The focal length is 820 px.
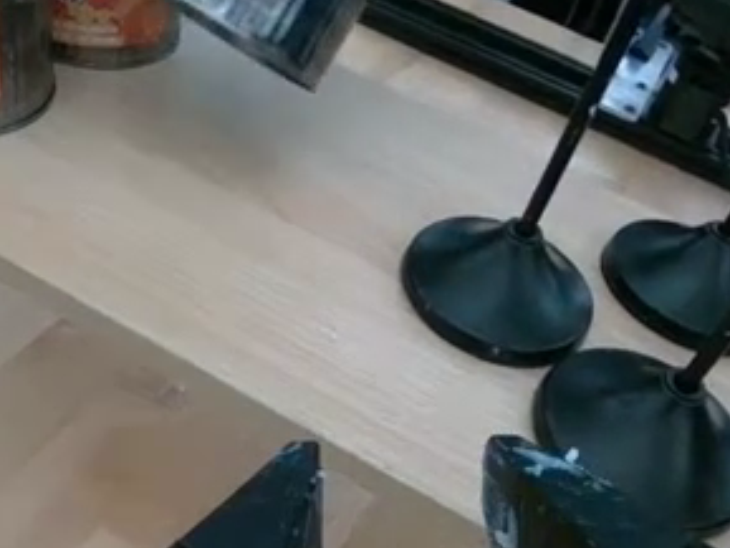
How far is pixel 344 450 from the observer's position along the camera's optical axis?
224 millimetres

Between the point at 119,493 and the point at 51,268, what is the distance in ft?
0.49

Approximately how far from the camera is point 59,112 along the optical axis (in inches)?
12.05

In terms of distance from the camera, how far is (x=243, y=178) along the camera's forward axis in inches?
11.96

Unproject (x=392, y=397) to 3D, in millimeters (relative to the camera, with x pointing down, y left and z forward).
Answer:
(37, -8, 242)

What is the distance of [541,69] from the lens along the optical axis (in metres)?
0.75

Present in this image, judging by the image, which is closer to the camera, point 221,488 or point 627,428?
point 627,428

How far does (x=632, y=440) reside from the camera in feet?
0.77

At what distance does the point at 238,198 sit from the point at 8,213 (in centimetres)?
7.8

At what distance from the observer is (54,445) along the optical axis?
14.35 inches

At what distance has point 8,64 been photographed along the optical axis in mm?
276

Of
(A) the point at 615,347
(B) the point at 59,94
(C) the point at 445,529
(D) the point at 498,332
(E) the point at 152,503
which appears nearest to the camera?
(C) the point at 445,529

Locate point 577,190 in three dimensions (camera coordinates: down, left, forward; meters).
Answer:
(-0.035, -0.089, 0.355)

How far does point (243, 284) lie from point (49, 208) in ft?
0.23

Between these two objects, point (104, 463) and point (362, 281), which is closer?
point (362, 281)

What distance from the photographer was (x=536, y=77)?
72.8cm

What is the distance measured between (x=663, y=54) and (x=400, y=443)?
67.3 centimetres

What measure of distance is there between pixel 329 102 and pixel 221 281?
5.08 inches

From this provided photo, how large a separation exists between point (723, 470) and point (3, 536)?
27.4 centimetres

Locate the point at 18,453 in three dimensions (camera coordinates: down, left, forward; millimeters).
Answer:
(81, 156, 357)

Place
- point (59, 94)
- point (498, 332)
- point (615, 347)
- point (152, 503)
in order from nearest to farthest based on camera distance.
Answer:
point (498, 332), point (615, 347), point (59, 94), point (152, 503)

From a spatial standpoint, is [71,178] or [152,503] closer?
[71,178]

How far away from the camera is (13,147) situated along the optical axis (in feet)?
0.93
